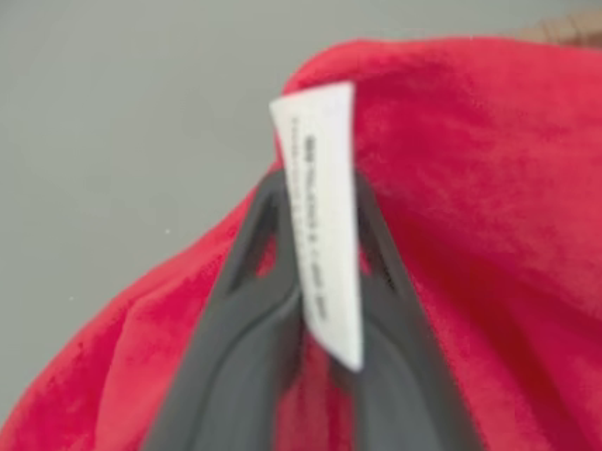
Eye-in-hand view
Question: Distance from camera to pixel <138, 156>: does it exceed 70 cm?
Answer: no

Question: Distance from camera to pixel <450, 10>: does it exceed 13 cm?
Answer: yes

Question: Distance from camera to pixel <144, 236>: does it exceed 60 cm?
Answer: no

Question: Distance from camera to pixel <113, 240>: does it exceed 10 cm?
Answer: yes

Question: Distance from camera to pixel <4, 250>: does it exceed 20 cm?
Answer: yes

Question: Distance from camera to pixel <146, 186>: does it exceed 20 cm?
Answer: yes

